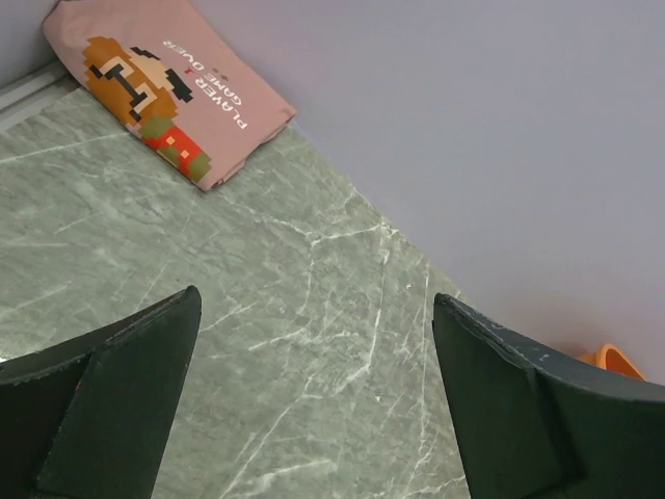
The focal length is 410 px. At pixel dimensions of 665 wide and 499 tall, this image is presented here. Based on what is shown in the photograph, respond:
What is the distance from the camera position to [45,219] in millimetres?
362

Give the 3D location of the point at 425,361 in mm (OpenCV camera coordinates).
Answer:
(145, 168, 624)

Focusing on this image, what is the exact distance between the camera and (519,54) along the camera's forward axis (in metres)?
0.47

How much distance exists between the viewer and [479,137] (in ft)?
1.83

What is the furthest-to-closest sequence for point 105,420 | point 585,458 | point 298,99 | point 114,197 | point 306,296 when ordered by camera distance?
point 298,99
point 306,296
point 114,197
point 105,420
point 585,458

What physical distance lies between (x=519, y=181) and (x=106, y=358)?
0.60 metres

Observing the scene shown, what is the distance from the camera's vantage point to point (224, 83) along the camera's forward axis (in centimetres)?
52.1

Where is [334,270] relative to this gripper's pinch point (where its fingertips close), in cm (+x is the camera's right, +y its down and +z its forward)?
(1.0, 0.8, 42.1)

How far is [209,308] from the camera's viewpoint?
0.43 metres

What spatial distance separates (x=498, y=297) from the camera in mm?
748

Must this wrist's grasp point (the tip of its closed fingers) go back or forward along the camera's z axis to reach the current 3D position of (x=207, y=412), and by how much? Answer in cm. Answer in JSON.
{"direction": "forward", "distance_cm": 24.1}

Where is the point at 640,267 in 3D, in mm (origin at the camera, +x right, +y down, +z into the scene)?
(471, 24, 611)

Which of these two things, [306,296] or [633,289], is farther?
[633,289]

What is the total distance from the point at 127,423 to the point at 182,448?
0.31 meters

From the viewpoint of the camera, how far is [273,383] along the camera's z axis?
1.467 ft

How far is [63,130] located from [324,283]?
1.115ft

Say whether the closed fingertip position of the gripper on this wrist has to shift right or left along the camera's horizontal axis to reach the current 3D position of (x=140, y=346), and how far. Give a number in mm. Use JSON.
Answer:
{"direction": "left", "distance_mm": 43}

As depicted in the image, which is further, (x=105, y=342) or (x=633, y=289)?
(x=633, y=289)

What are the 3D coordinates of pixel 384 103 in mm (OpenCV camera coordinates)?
(75, -208, 568)

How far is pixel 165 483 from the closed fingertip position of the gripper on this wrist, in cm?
30.0

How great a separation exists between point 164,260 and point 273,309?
0.14 meters

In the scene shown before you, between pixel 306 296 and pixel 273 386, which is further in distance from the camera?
pixel 306 296

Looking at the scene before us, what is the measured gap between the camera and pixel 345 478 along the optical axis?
18.09 inches

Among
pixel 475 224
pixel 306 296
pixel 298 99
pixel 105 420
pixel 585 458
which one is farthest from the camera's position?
pixel 475 224

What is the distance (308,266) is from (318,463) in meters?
0.23

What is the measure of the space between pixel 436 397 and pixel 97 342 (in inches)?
23.32

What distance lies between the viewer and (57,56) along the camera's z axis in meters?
0.44
